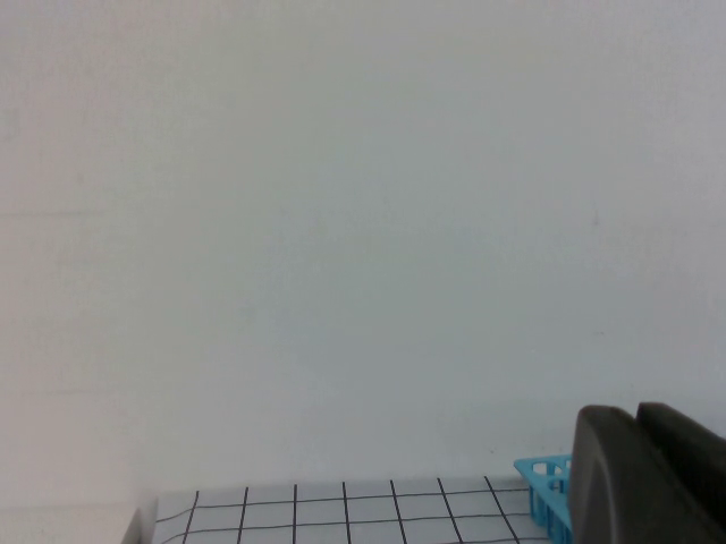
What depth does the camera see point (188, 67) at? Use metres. 0.574 metres.
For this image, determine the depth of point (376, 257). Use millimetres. Looks like 626 millimetres.
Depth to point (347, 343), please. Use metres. It's about 0.642 metres away.
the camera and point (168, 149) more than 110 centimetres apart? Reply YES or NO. NO
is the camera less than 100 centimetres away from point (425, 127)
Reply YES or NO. YES
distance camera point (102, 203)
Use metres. Its depth is about 0.590 metres.
